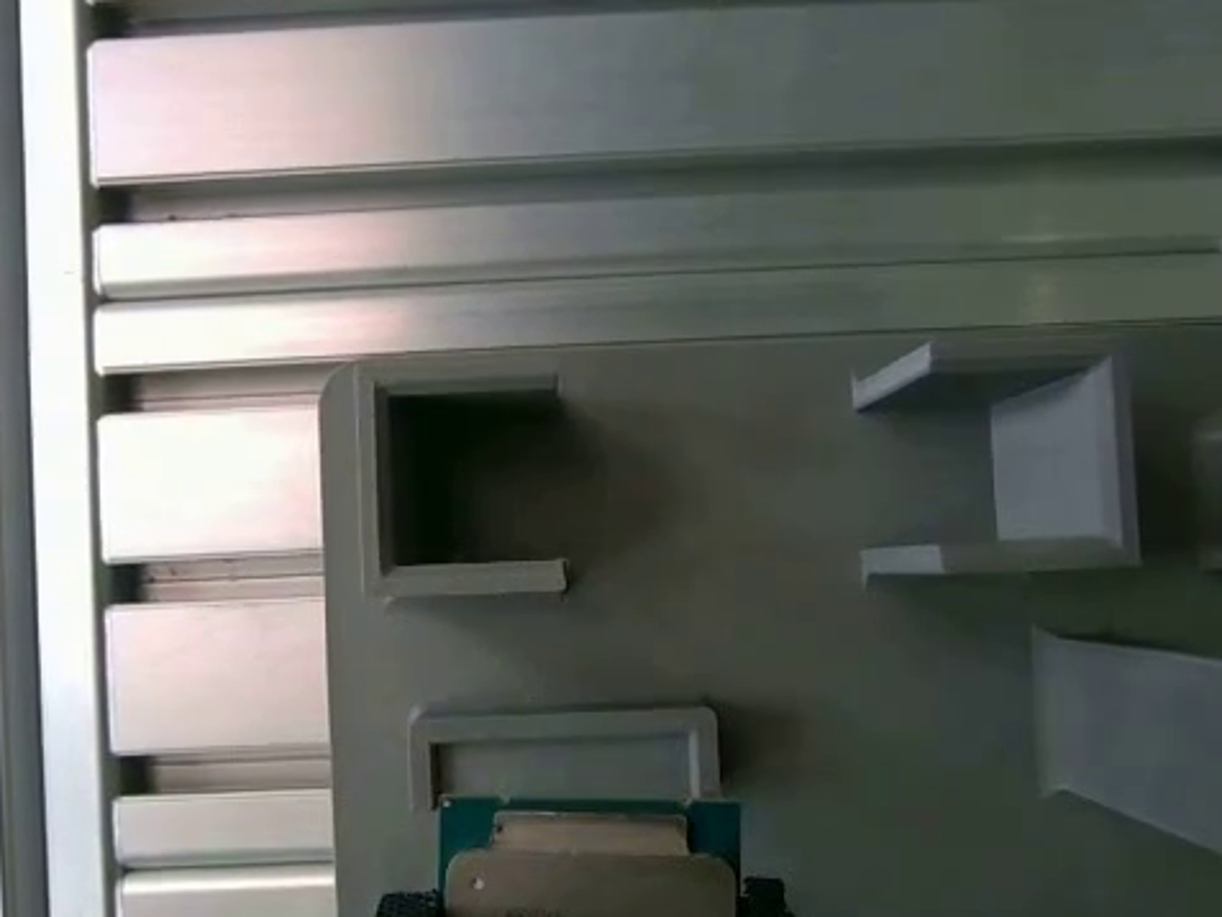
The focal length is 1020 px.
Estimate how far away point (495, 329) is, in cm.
21.2
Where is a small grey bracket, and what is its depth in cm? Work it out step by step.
Pixel: (1056, 403)
Endpoints: (990, 346), (1000, 571)
Size in pixels = sqrt((1000 - 990)**2 + (571 - 346)**2) = 225 px
True size ~ 3.7 cm
Depth = focal length * true size / size in pixels = 1020 * 3.7 / 225 = 16.8 cm
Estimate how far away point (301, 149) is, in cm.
21.4
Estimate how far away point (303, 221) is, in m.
0.214
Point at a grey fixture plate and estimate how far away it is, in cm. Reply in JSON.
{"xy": [716, 487], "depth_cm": 20.5}
